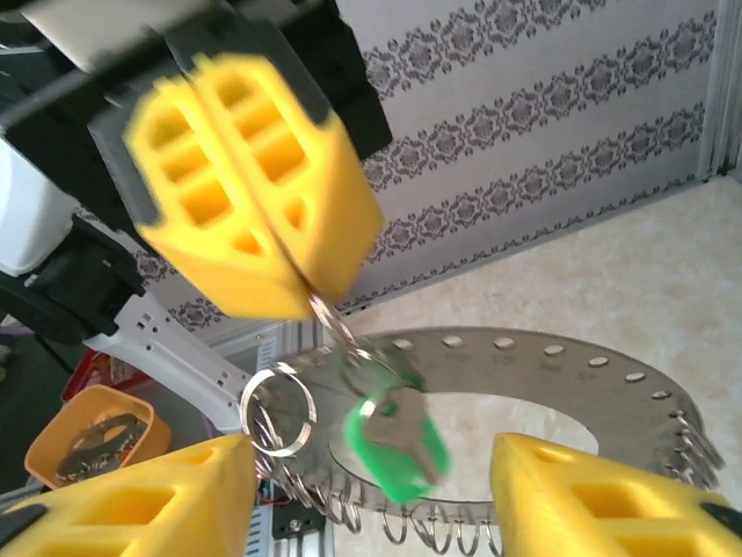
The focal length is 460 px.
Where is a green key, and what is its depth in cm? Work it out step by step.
Position in the image: (392, 435)
Edges: (362, 461), (435, 429)
Size in the image = sqrt((435 - 362)**2 + (461 - 429)**2) = 80 px
Physical size ~ 1.9 cm
Depth = focal length * physical size / size in the image = 460 * 1.9 / 80 = 10.9 cm
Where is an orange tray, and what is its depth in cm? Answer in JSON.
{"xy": [94, 405], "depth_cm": 83.2}
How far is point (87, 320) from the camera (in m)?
0.399
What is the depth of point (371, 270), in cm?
84.5
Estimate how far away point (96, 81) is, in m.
0.119
